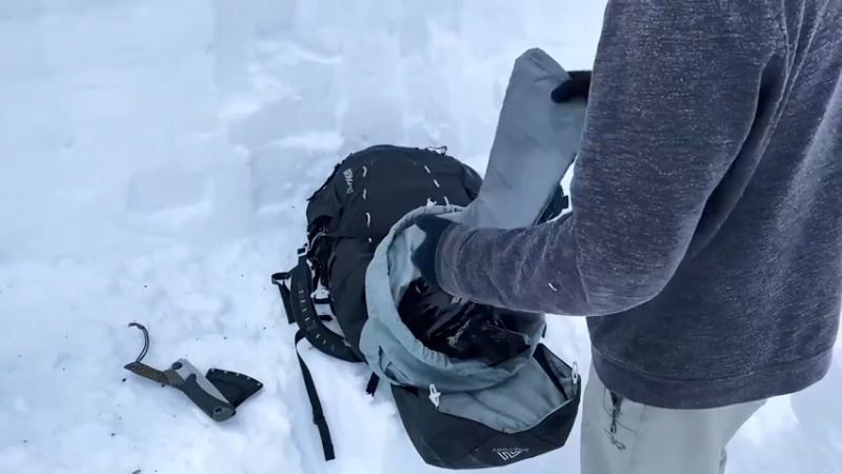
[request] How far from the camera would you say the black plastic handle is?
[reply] 1.65 m.
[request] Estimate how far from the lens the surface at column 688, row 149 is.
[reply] 0.89 m.
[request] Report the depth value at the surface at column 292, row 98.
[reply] 2.06 m.
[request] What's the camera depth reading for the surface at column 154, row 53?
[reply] 1.99 m.
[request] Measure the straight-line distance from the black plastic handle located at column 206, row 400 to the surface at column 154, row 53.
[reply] 0.76 m.
